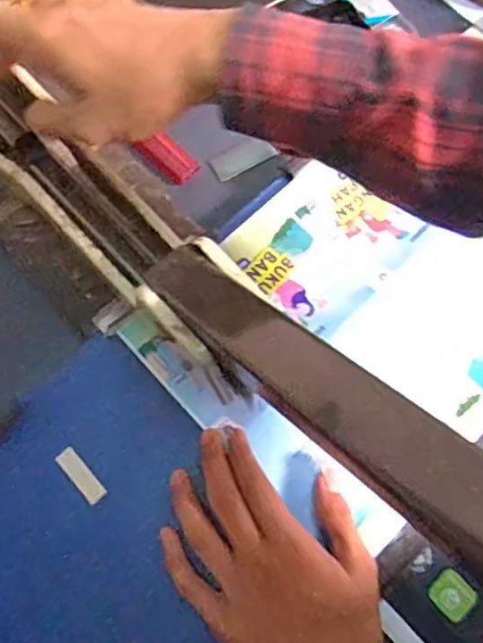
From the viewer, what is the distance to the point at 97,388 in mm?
441

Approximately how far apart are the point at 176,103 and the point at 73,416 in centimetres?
24.1

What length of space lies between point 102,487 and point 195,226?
192mm

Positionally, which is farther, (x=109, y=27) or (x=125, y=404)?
(x=125, y=404)

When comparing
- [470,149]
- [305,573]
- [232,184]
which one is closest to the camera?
[470,149]

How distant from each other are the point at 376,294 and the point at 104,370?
0.199 meters

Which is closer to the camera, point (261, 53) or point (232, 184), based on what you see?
point (261, 53)

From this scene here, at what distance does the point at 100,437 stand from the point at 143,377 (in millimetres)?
48

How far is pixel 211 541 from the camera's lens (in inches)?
15.29

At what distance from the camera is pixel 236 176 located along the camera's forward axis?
51.1 centimetres

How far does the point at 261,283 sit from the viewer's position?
45.2cm

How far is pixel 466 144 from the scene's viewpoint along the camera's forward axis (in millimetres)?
260

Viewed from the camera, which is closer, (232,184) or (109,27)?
(109,27)

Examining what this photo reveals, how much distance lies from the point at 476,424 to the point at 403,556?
103mm

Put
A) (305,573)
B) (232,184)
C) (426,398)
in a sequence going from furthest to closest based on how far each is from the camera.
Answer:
(232,184) > (426,398) > (305,573)

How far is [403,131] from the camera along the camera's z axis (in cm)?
26.2

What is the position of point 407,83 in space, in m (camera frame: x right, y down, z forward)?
(0.071, -0.102, 0.258)

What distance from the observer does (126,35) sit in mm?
281

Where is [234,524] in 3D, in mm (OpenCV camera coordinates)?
(-4, 120, 386)

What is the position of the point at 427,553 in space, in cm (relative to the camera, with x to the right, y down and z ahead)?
(12.7, 15.7, 44.0)

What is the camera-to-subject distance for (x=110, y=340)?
0.442 metres

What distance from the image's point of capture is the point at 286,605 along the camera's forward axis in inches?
14.42

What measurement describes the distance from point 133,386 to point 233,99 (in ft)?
0.743
